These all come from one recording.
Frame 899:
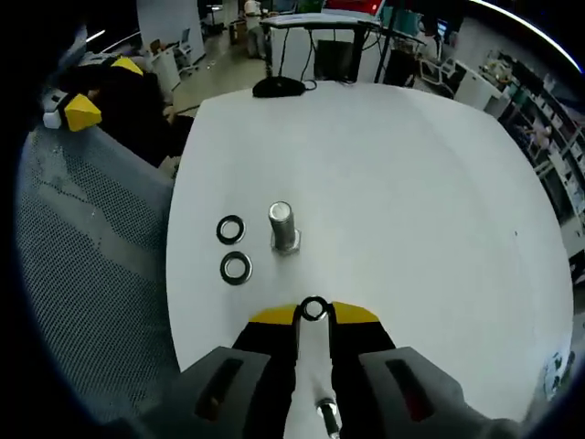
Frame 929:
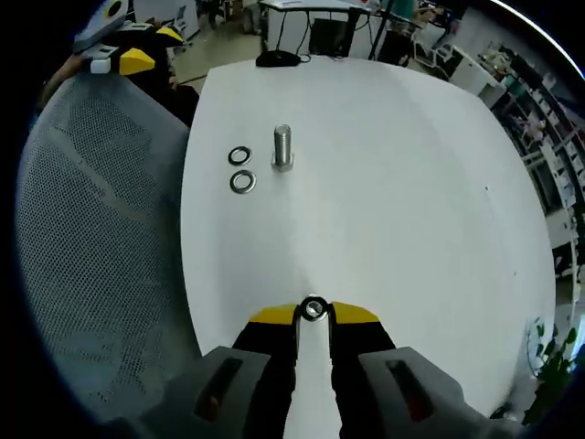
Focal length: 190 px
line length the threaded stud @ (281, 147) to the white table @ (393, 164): 0.185m
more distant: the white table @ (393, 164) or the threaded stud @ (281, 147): The white table
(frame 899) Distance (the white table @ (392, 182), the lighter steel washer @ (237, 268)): 0.235m
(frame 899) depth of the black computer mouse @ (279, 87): 0.340m
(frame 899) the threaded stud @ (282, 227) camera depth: 0.158m
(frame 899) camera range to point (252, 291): 0.187m
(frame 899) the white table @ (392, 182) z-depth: 0.257m
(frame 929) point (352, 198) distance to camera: 0.257m
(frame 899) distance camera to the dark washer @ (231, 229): 0.217m
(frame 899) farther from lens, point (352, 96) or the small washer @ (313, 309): Point (352, 96)
